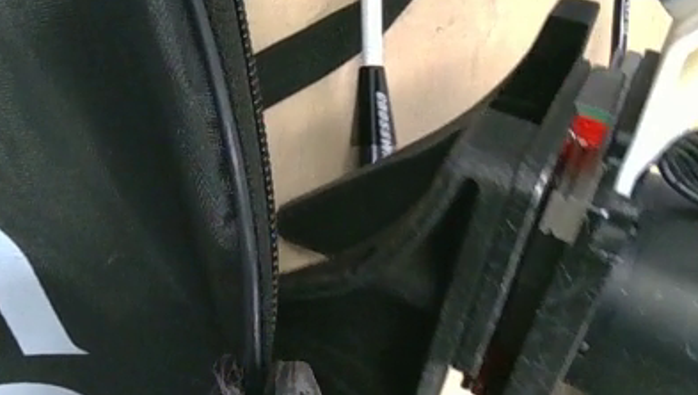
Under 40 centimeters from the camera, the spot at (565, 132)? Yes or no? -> Yes
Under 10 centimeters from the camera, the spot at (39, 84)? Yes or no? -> No
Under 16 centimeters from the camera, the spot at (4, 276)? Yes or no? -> No
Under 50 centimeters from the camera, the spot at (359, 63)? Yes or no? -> Yes
